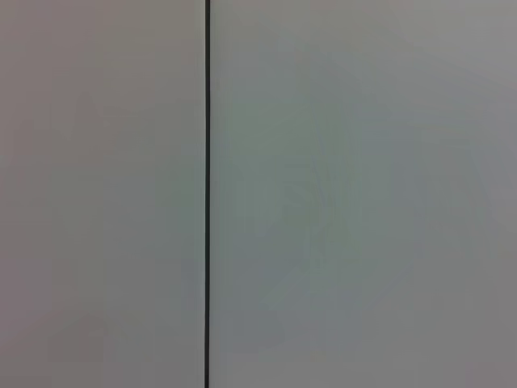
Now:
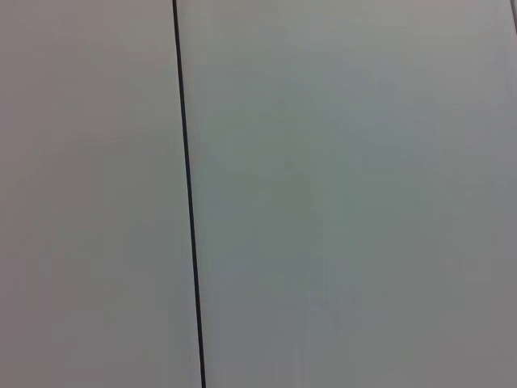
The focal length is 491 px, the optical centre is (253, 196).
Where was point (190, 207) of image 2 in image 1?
[206, 143]
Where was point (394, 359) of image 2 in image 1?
[411, 325]
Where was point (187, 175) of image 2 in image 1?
[206, 106]
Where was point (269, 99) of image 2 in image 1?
[307, 23]
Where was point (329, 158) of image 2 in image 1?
[369, 98]
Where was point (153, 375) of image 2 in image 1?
[156, 312]
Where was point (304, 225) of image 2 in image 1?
[330, 174]
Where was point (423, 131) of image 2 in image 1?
[488, 74]
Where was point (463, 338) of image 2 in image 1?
[493, 312]
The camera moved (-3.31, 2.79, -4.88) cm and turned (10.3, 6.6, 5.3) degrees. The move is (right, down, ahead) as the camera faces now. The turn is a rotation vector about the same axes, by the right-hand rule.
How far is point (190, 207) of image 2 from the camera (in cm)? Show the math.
Same point in image 1: (206, 143)
Lens distortion: small
Without the rotation = (206, 143) rotated by (-10.3, -6.6, -5.3) degrees = (147, 239)
Parallax in x = 147 - 190 = -43 px
Pixels from centre = 147 - 253 = -106 px
Depth = (focal length * move right - pixels from centre * move ahead) / parallax = (491 * (-3.31) - (-106) * (-4.88)) / (-43) = (-1625.21 - 517.28) / (-43) = -2142.49 / (-43) = 49.8 cm
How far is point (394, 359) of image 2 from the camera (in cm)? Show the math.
Same point in image 1: (411, 325)
Lens distortion: small
Without the rotation = (411, 325) rotated by (-10.3, -6.6, -5.3) degrees = (374, 406)
Parallax in y = 406 - 359 = 47 px
Pixels from centre = 406 - 196 = 210 px
Depth = (focal length * move down - pixels from centre * move ahead) / parallax = (491 * 2.79 - 210 * (-4.88)) / 47 = (1369.89 - (-1024.8)) / 47 = 2394.69 / 47 = 51.0 cm
